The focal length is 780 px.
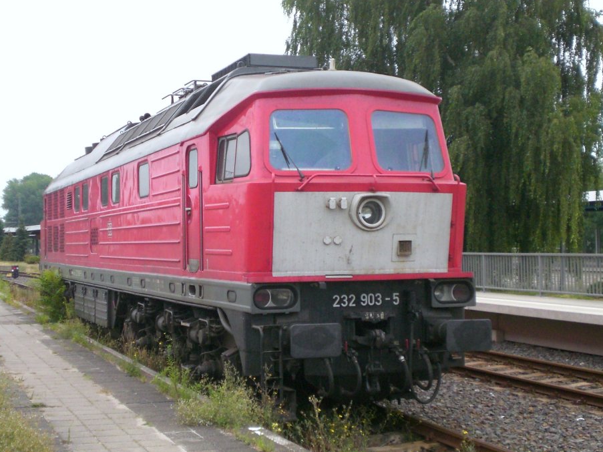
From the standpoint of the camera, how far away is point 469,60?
2111cm

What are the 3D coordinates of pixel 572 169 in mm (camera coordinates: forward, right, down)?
(19521, 6747, -1396)

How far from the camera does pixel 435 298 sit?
25.0ft

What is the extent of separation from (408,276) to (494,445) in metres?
1.71

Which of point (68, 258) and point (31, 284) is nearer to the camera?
point (68, 258)

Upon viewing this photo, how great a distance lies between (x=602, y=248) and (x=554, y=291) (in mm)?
37827

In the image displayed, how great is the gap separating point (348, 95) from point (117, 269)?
528 centimetres

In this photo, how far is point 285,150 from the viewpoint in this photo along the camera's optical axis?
7237mm

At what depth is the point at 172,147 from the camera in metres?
8.88

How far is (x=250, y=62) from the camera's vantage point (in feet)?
30.8

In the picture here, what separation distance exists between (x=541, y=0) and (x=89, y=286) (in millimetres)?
14559

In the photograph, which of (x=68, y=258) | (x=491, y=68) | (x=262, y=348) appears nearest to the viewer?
(x=262, y=348)

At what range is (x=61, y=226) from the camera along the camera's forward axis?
634 inches

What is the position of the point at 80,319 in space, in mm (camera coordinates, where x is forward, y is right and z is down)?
(15184, -4307, 1821)

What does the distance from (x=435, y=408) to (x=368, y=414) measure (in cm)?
116

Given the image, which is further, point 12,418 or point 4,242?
point 4,242

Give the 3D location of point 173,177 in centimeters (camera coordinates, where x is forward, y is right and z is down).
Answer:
(882, -144, -55)

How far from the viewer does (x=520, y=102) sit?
20042mm

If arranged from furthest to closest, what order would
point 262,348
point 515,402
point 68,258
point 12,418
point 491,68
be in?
point 491,68 → point 68,258 → point 515,402 → point 262,348 → point 12,418

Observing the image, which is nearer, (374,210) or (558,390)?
(374,210)

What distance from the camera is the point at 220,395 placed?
7078 mm

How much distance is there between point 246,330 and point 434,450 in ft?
6.68

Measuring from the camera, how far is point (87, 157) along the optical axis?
1526 centimetres
